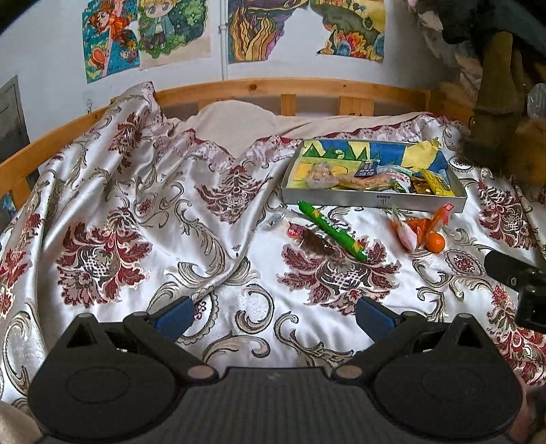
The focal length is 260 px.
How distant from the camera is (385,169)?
0.490m

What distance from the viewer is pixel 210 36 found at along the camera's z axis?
0.601 meters

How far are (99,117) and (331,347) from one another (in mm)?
779

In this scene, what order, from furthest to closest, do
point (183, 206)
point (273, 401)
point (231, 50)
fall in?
point (231, 50)
point (183, 206)
point (273, 401)

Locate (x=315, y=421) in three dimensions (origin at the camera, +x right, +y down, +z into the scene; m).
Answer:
(0.009, 0.039, 0.043)

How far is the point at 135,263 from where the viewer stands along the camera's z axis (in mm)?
277

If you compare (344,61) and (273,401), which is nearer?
(273,401)

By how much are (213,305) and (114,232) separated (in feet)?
0.606

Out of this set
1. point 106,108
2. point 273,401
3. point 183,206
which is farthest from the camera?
point 106,108

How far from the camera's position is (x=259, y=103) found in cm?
70.6

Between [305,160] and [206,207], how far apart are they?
11.53 inches

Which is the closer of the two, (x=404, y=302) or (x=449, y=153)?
(x=404, y=302)

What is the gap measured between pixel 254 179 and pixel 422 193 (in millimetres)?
345

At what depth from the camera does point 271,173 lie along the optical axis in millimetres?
490

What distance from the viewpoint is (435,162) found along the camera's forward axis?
0.491m

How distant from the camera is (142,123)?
53.6 cm

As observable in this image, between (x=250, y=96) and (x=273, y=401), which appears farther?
(x=250, y=96)

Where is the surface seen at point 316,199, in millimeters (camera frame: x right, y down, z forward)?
(73, -67, 448)

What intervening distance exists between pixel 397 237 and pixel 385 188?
10.1 centimetres

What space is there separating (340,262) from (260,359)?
18.2 cm

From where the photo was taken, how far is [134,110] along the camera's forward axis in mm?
486

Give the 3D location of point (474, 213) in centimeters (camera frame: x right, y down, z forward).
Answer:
(39.7, -4.6, 38.7)

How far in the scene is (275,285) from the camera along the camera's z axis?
314mm
